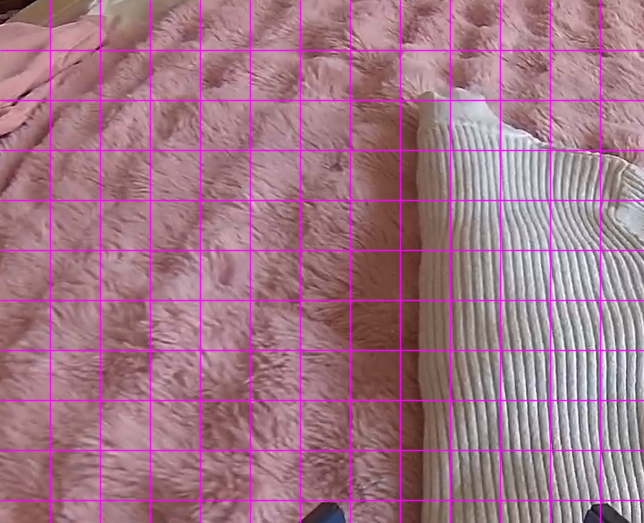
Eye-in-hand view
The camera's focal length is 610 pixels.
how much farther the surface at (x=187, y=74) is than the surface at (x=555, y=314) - 228 mm
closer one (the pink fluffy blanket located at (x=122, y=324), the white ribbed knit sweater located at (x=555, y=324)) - The white ribbed knit sweater
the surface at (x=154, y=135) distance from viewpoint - 448 mm
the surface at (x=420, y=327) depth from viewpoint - 304 mm
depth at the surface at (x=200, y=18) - 574 mm
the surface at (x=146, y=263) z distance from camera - 359 mm
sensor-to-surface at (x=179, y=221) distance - 385 mm
